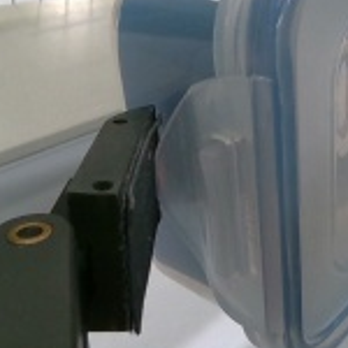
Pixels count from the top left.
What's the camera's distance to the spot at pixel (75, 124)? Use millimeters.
285 millimeters
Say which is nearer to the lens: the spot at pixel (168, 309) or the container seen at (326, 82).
The container seen at (326, 82)
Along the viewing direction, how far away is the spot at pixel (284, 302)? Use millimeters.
104 millimeters
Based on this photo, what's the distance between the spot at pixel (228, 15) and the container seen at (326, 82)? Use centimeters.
2.4 centimeters
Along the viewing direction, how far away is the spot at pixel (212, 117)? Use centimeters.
9.7 centimeters
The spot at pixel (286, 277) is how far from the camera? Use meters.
0.101 meters
